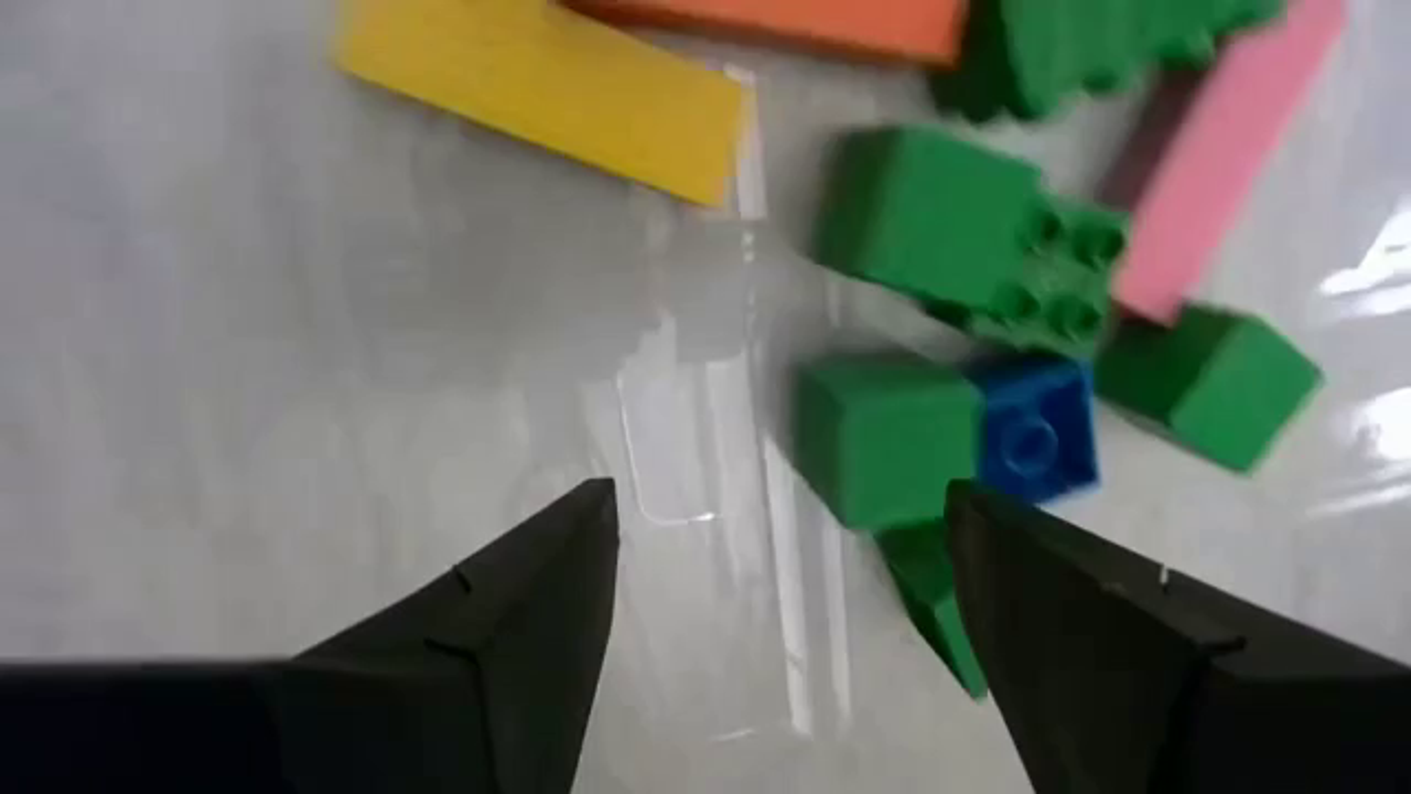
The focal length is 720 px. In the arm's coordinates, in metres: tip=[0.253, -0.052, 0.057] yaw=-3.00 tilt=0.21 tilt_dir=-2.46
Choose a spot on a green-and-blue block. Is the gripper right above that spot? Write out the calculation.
Green-and-blue block: pixel (949, 442)
Where the gripper would land: (702, 410)
Offset right in the picture: about 0.047 m
Offset up in the picture: about -0.001 m
Picture right, in the arm's axes = (cos(yaw), sin(yaw)) = (cos(-3.00), sin(-3.00)) = (-0.990, -0.141)
Picture up, in the arm's axes = (-sin(yaw), cos(yaw)) = (0.141, -0.990)
Move = offset right * picture right + offset up * picture up = 0.047 * (-0.990, -0.141) + (-0.001) * (0.141, -0.990) = (-0.047, -0.006) m
Goal = tip + move = (0.253, -0.052) + (-0.047, -0.006) = (0.206, -0.058) m
Length of the move = sqrt((-0.047)^2 + (-0.006)^2) = 0.047 m
Lined up (within 0.02 m)? 0.047 >= 0.02, so no
